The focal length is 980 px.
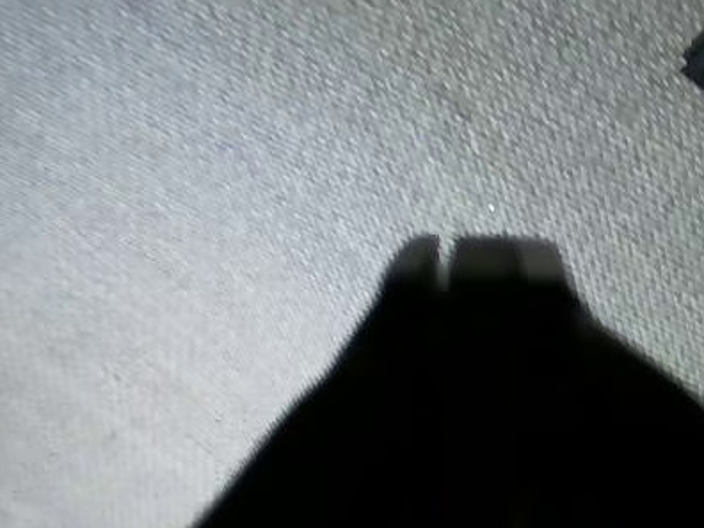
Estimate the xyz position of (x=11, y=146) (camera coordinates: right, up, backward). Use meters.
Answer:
(-0.263, 0.089, -0.836)

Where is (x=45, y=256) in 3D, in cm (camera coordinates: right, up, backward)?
(-25.9, 0.3, -89.8)

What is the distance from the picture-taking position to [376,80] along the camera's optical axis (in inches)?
27.04

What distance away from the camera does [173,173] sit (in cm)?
79.3

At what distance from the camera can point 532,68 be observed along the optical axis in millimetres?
641

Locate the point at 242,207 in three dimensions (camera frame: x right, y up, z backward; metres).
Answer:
(-0.081, 0.042, -0.793)

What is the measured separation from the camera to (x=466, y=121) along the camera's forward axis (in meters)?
0.680

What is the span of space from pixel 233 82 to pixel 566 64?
0.787 feet

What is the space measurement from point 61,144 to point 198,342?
0.660 ft

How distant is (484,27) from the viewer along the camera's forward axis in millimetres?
637

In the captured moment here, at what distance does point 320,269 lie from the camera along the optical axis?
80.4cm

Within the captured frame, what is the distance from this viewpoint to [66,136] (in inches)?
31.82

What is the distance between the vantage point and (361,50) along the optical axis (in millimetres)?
678

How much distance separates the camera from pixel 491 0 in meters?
0.626
